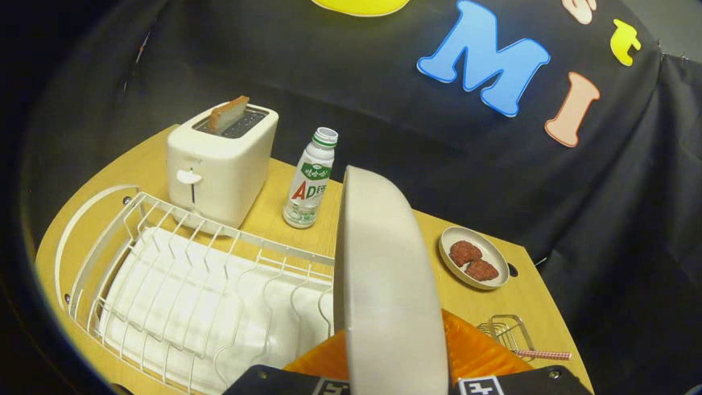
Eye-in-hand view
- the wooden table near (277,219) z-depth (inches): 17.6
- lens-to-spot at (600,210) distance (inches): 25.6
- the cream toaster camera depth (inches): 11.8
